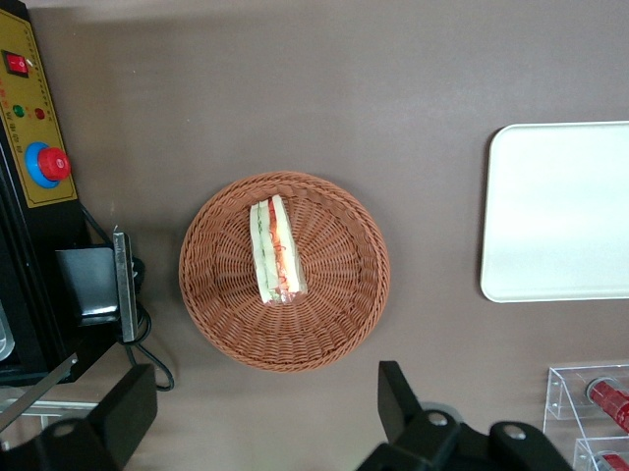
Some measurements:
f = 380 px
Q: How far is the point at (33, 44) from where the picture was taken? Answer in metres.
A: 0.496
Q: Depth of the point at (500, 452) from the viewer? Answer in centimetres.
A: 9.2
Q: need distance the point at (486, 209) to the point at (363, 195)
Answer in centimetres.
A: 18.3
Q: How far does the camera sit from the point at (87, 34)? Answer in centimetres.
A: 50.8
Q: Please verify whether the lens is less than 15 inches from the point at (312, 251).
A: no
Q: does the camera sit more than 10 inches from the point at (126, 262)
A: yes
